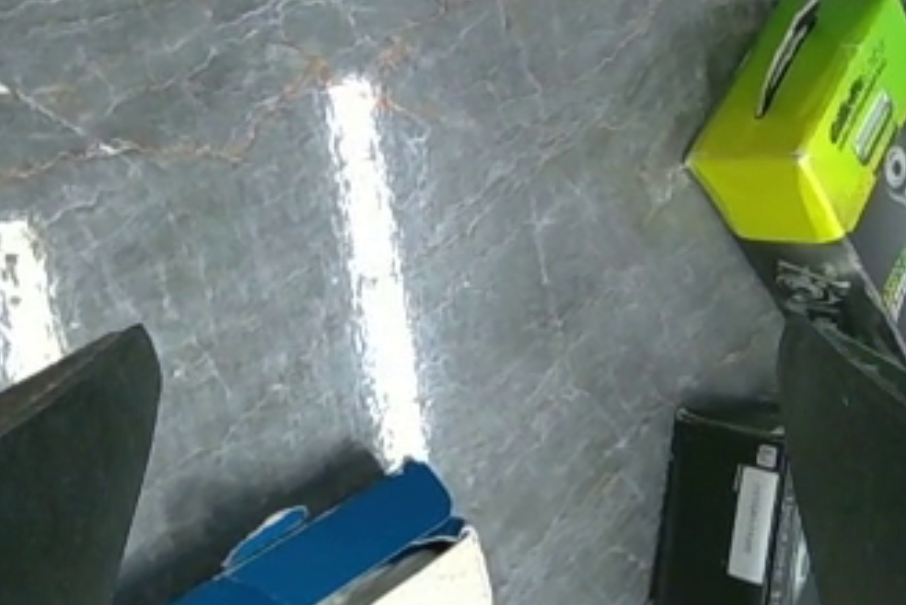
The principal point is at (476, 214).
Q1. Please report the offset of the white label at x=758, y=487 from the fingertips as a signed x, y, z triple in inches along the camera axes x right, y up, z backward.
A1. (4.2, -3.2, -9.9)

